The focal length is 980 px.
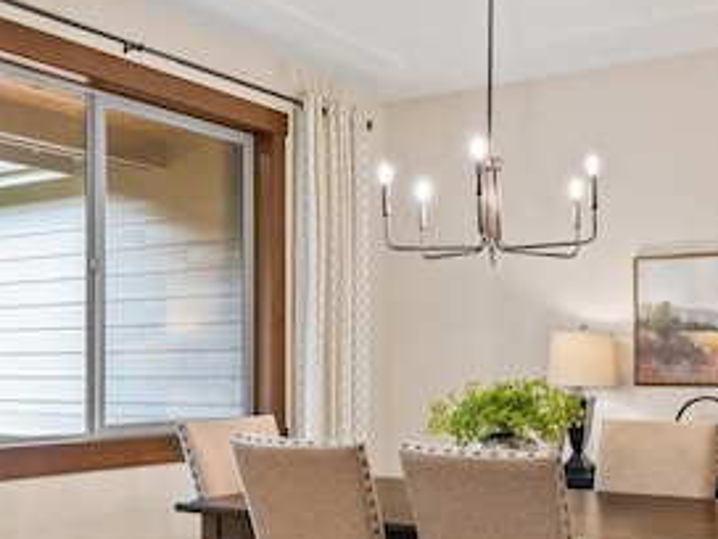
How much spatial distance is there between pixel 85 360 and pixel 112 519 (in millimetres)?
665

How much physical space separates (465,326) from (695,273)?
1.36m

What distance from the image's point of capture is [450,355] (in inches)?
213

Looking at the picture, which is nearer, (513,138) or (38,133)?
(38,133)

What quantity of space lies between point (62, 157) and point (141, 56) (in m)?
0.55

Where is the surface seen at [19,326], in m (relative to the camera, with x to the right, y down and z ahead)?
(-1.34, 0.25, 4.26)

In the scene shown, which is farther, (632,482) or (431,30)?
(431,30)

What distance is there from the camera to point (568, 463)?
4433 millimetres

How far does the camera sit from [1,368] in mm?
4183

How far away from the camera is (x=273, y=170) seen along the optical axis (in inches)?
199

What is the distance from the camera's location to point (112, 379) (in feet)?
14.5

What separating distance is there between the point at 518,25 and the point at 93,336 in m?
2.30

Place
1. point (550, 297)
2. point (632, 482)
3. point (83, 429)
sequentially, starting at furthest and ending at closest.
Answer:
point (550, 297), point (83, 429), point (632, 482)

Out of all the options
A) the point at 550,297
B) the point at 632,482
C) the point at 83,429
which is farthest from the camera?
the point at 550,297

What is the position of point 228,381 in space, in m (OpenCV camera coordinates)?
(-0.62, 0.56, 4.95)

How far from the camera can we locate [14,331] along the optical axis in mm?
4239

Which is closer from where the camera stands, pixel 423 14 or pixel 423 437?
pixel 423 14

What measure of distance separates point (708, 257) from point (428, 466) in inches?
101

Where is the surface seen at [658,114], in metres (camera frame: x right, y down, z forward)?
(1.46, -0.76, 4.72)

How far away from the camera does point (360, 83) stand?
5.47m

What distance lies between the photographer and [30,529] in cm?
389

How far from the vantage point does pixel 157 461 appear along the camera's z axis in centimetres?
438

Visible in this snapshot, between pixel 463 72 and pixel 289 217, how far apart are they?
3.86 ft
